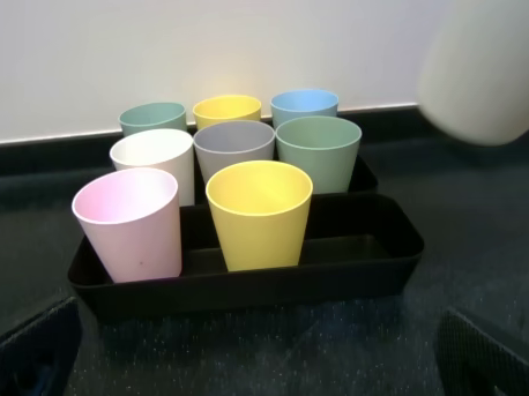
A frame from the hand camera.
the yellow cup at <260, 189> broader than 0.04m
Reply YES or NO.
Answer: YES
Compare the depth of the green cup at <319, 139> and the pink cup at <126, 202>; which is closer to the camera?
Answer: the pink cup
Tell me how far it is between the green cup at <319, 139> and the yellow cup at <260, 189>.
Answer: 0.121m
